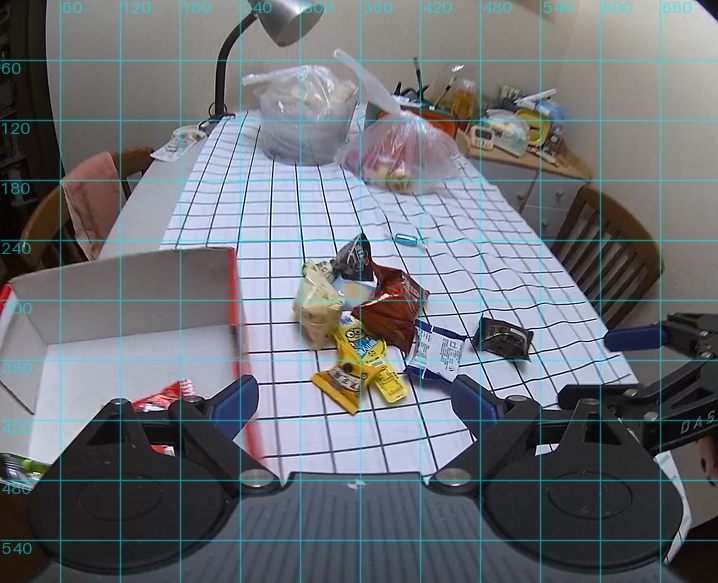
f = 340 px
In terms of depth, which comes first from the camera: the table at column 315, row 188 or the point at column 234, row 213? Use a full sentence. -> Between the table at column 315, row 188 and the point at column 234, row 213, the one more in the foreground is the point at column 234, row 213.
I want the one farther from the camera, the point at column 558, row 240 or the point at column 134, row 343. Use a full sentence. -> From the camera's viewpoint, the farther of the point at column 558, row 240 and the point at column 134, row 343 is the point at column 558, row 240.
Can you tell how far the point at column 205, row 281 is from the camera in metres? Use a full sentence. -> The point at column 205, row 281 is at a depth of 0.308 metres.
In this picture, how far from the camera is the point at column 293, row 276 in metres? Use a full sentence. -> Looking through the camera, the point at column 293, row 276 is about 0.432 metres away.
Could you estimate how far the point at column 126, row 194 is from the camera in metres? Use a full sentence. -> The distance from the camera to the point at column 126, row 194 comes out to 0.679 metres.
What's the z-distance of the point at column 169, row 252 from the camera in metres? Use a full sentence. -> The scene depth at the point at column 169, row 252 is 0.274 metres.
